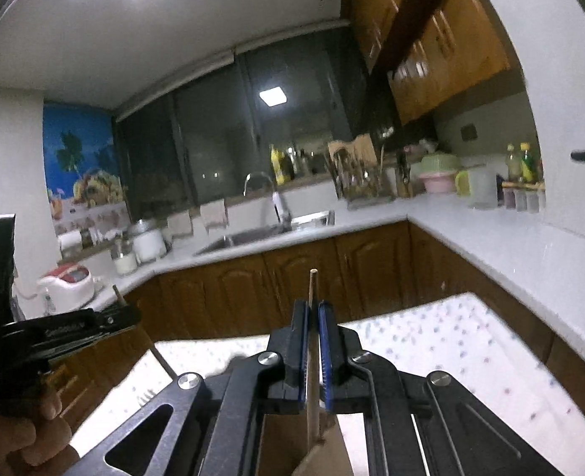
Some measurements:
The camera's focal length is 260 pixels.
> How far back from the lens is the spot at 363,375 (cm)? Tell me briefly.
Roughly 7 centimeters.
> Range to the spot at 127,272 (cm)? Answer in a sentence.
I'd estimate 142 centimeters.
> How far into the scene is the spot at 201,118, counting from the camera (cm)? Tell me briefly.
Looks like 189 centimeters.
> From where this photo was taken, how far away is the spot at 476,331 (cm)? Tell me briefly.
Roughly 33 centimeters.
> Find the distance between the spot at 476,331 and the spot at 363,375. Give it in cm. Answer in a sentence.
I get 40 centimeters.
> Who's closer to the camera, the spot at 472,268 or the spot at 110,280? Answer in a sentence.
The closer one is the spot at 472,268.
